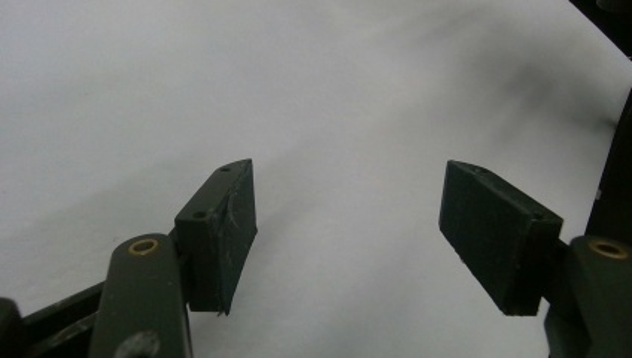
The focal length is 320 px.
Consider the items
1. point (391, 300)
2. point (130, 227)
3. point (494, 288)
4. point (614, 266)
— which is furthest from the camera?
point (391, 300)

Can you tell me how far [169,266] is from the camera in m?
0.062

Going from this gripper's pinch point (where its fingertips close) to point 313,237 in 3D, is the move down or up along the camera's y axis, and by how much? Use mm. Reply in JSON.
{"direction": "down", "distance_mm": 26}

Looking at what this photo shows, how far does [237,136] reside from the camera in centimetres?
16.0

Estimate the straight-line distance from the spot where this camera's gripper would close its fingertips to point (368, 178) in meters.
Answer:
0.072

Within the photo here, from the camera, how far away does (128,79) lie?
150 mm

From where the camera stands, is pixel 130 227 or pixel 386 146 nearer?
pixel 130 227

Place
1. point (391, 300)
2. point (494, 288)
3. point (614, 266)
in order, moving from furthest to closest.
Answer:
1. point (391, 300)
2. point (494, 288)
3. point (614, 266)

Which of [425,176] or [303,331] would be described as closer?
[303,331]

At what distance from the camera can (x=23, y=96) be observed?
129 millimetres

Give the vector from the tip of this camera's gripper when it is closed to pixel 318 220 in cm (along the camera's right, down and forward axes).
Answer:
(-0.9, 1.8, 4.6)

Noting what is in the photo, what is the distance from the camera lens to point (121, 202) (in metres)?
0.127

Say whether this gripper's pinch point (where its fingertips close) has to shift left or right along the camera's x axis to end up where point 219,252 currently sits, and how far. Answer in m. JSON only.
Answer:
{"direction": "left", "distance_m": 0.031}

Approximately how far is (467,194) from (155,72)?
148mm

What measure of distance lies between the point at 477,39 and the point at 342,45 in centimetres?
15.7

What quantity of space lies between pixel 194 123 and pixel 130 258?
101 millimetres

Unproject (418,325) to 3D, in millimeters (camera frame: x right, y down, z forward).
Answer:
(49, 70, 155)

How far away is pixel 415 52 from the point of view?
0.814 ft

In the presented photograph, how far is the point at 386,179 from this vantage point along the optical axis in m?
0.185

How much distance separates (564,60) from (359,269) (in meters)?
0.358

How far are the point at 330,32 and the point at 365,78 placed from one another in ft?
0.135

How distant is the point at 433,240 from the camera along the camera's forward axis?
18.0 centimetres

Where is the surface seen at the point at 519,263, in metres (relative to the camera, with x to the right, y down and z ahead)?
(0.047, 0.019, 0.074)

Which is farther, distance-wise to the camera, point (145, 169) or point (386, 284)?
point (386, 284)

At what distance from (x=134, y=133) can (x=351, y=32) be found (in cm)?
16.0

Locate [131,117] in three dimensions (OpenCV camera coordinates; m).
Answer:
(-0.082, -0.028, 0.143)

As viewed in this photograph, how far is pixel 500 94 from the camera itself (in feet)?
0.894
